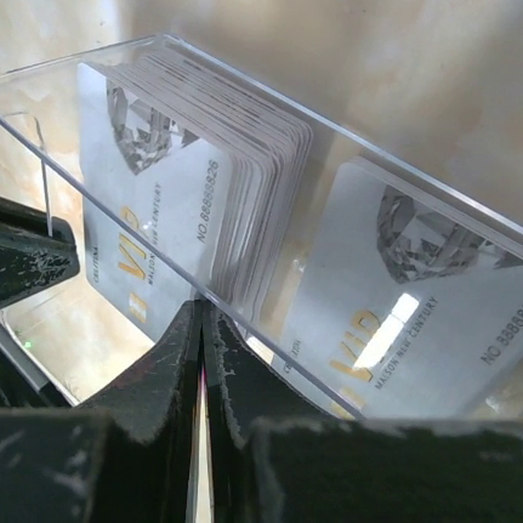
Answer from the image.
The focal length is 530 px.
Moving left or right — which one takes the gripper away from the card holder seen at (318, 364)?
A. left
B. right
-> A
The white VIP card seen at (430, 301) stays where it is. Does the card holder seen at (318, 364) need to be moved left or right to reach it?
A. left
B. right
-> B
